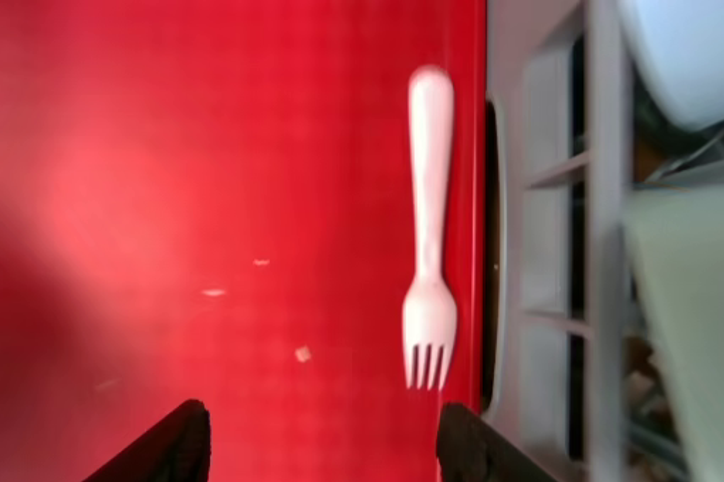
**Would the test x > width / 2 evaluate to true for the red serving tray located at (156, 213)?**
No.

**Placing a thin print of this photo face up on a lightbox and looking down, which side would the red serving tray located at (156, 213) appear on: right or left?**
Left.

